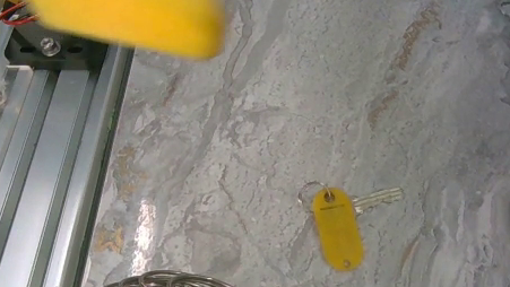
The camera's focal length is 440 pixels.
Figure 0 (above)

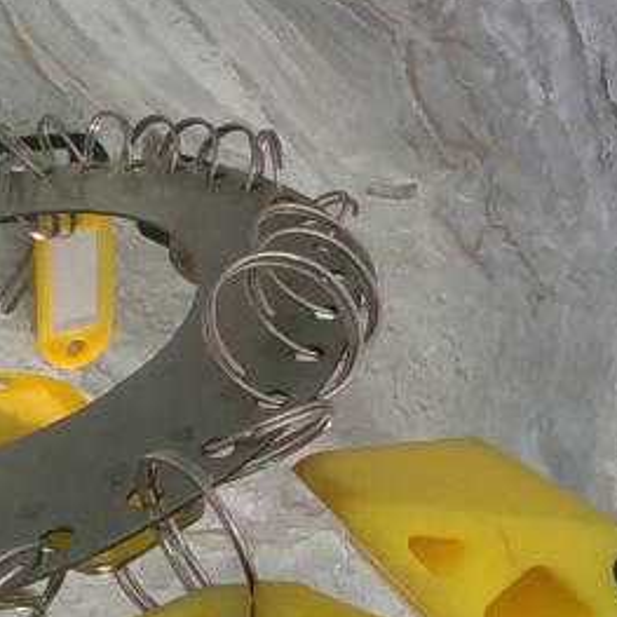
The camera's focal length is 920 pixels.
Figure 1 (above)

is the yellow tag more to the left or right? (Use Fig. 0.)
Right
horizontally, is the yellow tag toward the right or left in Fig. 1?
Left
